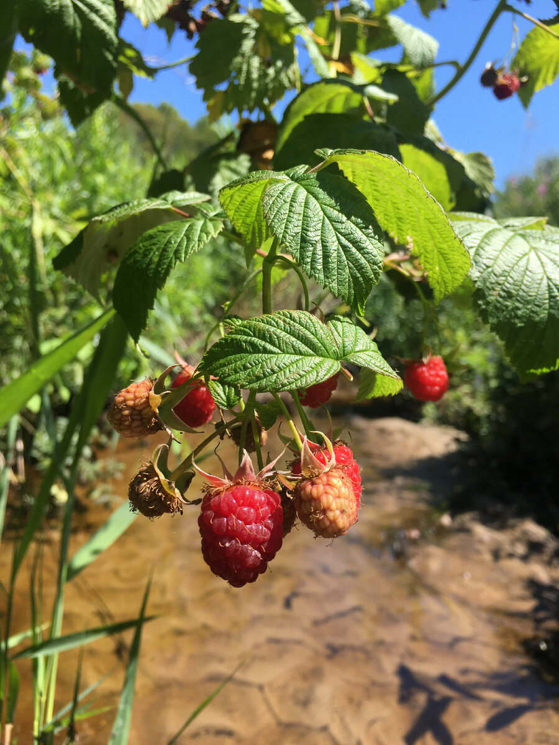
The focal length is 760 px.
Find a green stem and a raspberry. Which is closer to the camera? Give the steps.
Green stem: at (141, 124), depth ≈ 28.4 cm
Raspberry: at (240, 523), depth ≈ 15.9 cm
Depths: 15.9 < 28.4
Closer to the camera: raspberry
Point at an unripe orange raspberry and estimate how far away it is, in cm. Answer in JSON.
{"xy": [327, 503], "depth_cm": 15.8}
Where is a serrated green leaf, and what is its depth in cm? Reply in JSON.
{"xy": [290, 352], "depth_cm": 14.6}
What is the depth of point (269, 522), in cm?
16.4
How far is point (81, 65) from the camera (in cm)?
21.8
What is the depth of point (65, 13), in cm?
21.1
